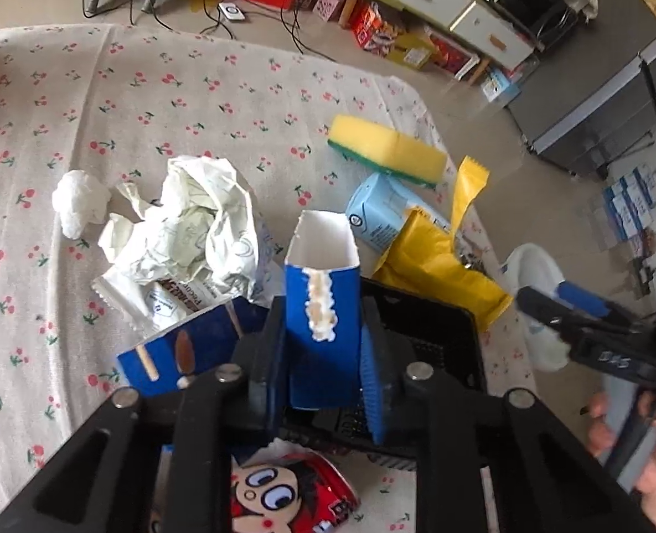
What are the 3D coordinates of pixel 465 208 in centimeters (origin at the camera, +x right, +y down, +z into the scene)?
(8.8, -3.5, 20.4)

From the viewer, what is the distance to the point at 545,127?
1311mm

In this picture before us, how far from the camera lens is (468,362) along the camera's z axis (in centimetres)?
19.0

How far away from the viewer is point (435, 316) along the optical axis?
0.689 ft

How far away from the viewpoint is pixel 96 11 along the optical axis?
0.54m

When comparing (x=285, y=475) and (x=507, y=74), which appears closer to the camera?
(x=285, y=475)

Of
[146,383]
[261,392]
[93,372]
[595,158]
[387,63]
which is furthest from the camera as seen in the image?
[595,158]

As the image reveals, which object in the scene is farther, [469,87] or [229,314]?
[469,87]

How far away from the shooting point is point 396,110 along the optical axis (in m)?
0.35

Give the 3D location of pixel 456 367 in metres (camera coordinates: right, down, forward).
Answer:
(0.080, 0.065, 0.197)

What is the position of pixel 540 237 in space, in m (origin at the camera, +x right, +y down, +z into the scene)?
(0.820, -0.087, 1.134)

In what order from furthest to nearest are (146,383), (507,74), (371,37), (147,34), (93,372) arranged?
(507,74)
(371,37)
(147,34)
(93,372)
(146,383)

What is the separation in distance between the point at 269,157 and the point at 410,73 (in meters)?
1.11

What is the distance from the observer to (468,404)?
0.07 metres

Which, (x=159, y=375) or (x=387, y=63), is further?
(x=387, y=63)

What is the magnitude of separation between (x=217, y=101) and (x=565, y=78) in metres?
1.69

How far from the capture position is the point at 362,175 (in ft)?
0.95

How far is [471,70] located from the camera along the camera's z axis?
129.6 centimetres

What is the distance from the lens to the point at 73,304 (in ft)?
0.48

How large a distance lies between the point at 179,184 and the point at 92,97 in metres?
0.13

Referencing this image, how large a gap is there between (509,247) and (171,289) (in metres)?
1.04

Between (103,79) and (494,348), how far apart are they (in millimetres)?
417

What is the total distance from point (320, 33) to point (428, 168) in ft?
3.21
